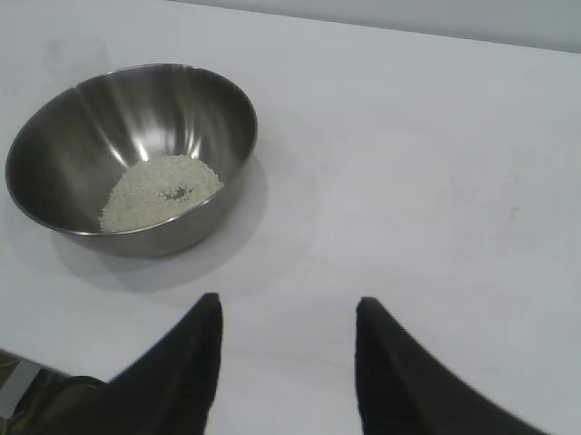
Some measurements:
- Is it the point at column 504, row 46 or the bowl near column 137, row 159 that's farther from the camera?
(a) the bowl near column 137, row 159
(b) the point at column 504, row 46
- b
- Which of these two is further from the camera: the point at column 392, row 391, the point at column 417, row 170?
(a) the point at column 417, row 170
(b) the point at column 392, row 391
- a
- checking depth order, the point at column 264, row 350 or the point at column 295, row 137 nearer the camera?
(a) the point at column 295, row 137
(b) the point at column 264, row 350
- b
